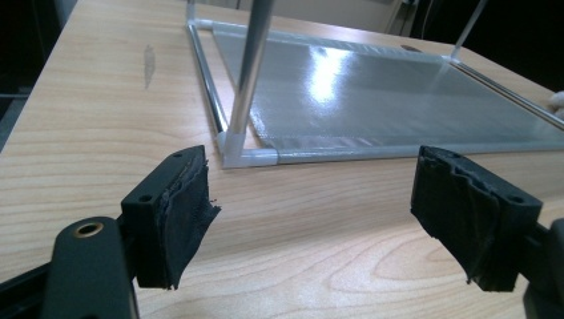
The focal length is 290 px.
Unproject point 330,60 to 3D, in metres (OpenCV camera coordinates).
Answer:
(0.066, -0.136, 0.394)

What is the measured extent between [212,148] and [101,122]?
74 mm

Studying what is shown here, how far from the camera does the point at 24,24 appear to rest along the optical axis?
1065mm

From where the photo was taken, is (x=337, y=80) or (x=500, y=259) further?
(x=337, y=80)

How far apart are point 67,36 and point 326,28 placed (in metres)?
0.414

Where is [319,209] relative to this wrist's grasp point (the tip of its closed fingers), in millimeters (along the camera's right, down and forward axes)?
(14, 23, 63)

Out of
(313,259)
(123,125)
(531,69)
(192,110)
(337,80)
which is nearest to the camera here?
(313,259)

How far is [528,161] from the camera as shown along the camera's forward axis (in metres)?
0.298

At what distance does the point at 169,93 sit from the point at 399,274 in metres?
0.210

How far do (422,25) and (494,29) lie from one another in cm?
38.5

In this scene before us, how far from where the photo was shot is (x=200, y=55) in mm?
295

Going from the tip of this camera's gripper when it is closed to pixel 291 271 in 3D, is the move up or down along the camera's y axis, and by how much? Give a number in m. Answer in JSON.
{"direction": "down", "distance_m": 0.047}

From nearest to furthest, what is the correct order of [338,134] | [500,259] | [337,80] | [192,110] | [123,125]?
[500,259] < [123,125] < [192,110] < [338,134] < [337,80]

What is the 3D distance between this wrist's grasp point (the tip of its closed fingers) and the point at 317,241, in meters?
0.058

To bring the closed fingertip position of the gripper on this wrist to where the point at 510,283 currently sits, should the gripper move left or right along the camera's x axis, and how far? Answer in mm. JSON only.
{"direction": "right", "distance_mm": 46}

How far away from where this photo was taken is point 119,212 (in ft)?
0.466

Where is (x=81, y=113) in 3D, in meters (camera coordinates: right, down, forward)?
(-0.134, -0.031, 0.191)

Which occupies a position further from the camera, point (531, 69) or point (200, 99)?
point (531, 69)

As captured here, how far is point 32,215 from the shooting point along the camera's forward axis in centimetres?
13.1

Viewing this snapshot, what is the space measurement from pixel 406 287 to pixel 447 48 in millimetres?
669

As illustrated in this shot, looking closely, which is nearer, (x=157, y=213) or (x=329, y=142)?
(x=157, y=213)

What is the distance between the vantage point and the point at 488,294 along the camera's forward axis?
15.7 cm

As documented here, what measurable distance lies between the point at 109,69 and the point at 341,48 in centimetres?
32.8

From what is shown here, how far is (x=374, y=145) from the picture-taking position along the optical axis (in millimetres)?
249

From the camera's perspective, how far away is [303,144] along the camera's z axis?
223mm

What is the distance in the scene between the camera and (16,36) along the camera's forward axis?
1086 millimetres

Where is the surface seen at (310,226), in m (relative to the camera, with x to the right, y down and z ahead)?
(0.016, 0.038, 0.164)
